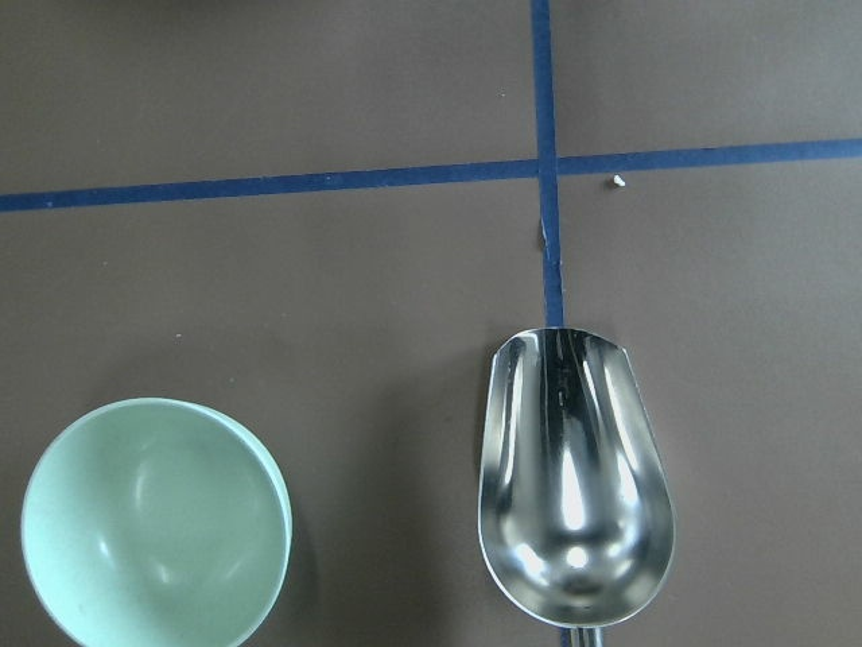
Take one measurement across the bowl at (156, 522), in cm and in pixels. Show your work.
Real size ≈ 13.9 cm
Edges: (22, 522), (291, 522)
Size in the image = 291 - 22 = 269 px
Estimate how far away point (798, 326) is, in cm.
33.9
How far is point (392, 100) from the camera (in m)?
0.350
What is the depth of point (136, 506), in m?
0.357
